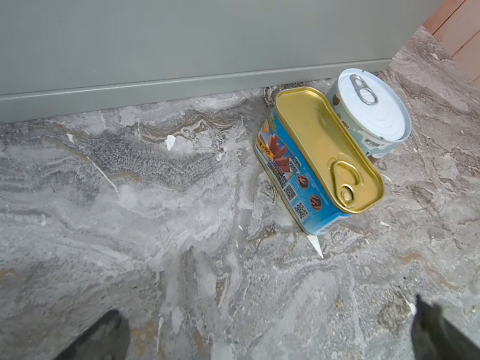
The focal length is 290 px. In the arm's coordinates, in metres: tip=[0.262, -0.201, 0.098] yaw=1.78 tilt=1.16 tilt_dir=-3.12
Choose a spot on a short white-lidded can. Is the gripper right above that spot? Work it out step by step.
Short white-lidded can: pixel (372, 108)
Going straight down, the gripper lands at: (201, 354)
Offset right in the picture: about 0.111 m
Offset up in the picture: about 0.162 m
Picture right, in the arm's axes = (cos(yaw), sin(yaw)) = (cos(1.78), sin(1.78)) = (-0.208, 0.978)
Picture up, in the arm's axes = (-sin(yaw), cos(yaw)) = (-0.978, -0.208)
Move = offset right * picture right + offset up * picture up = 0.111 * (-0.208, 0.978) + 0.162 * (-0.978, -0.208) = (-0.182, 0.075) m
Goal = tip + move = (0.262, -0.201) + (-0.182, 0.075) = (0.080, -0.126) m
Length of the move = sqrt((-0.182)^2 + 0.075^2) = 0.197 m
Lined up (within 0.02 m)? 0.197 >= 0.02, so no
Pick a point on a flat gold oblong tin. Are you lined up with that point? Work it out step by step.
Flat gold oblong tin: pixel (328, 149)
Going straight down, the gripper lands at: (201, 354)
Offset right in the picture: about 0.068 m
Offset up in the picture: about 0.116 m
Picture right, in the arm's axes = (cos(yaw), sin(yaw)) = (cos(1.78), sin(1.78)) = (-0.208, 0.978)
Picture up, in the arm's axes = (-sin(yaw), cos(yaw)) = (-0.978, -0.208)
Move = offset right * picture right + offset up * picture up = 0.068 * (-0.208, 0.978) + 0.116 * (-0.978, -0.208) = (-0.128, 0.042) m
Goal = tip + move = (0.262, -0.201) + (-0.128, 0.042) = (0.134, -0.159) m
Length of the move = sqrt((-0.128)^2 + 0.042^2) = 0.135 m
Lined up (within 0.02 m)? 0.135 >= 0.02, so no
